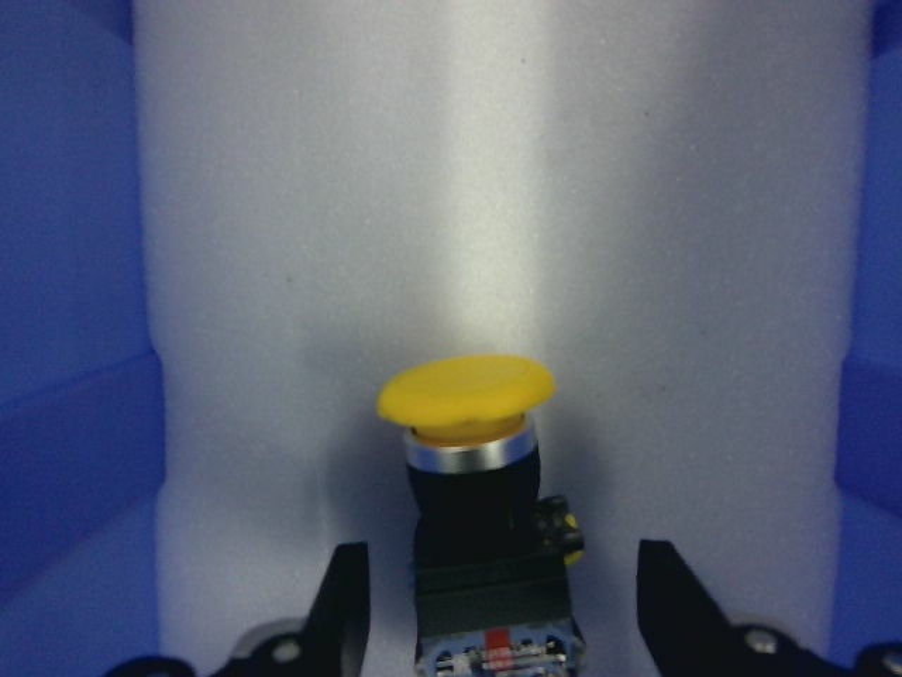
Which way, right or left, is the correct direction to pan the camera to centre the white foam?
right
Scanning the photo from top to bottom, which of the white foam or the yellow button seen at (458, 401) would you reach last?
the yellow button
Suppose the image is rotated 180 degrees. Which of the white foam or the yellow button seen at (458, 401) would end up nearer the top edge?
the yellow button
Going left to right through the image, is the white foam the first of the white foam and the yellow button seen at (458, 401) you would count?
no
